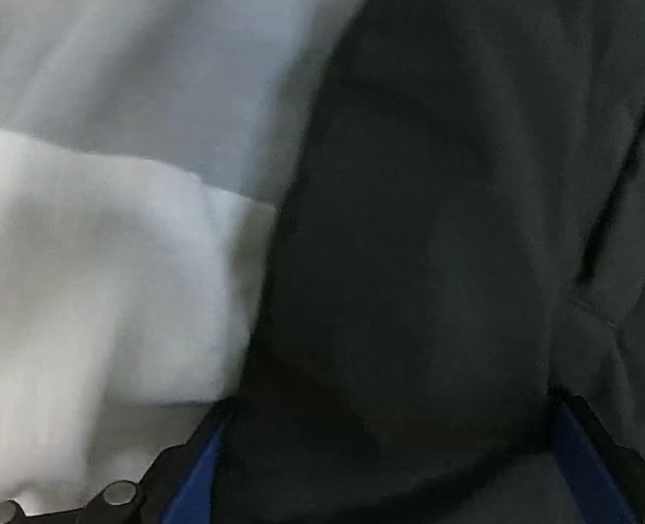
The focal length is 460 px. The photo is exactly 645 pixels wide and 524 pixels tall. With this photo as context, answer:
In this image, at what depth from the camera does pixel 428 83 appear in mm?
86

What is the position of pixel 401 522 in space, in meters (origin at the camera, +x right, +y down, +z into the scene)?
(0.017, 0.062, 0.095)

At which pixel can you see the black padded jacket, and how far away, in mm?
(513,237), 86 mm

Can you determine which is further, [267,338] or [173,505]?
[267,338]

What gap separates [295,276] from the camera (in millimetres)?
100

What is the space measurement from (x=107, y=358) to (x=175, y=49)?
0.063 metres

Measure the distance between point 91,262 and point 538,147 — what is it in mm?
93

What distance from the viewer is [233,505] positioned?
0.315ft

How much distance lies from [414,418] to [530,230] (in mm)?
48

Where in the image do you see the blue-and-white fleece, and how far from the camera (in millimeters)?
(70,89), 68 millimeters

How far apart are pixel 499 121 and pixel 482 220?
20 mm

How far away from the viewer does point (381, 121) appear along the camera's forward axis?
0.299ft

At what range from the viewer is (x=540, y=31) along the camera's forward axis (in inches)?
3.10

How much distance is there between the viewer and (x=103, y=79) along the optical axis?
72 mm

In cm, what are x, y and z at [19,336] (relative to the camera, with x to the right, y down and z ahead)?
(-6.2, 1.4, 7.5)

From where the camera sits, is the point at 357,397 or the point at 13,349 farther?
the point at 357,397

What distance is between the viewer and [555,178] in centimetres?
8.7

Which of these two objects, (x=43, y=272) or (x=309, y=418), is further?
(x=309, y=418)

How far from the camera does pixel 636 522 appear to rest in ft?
0.184
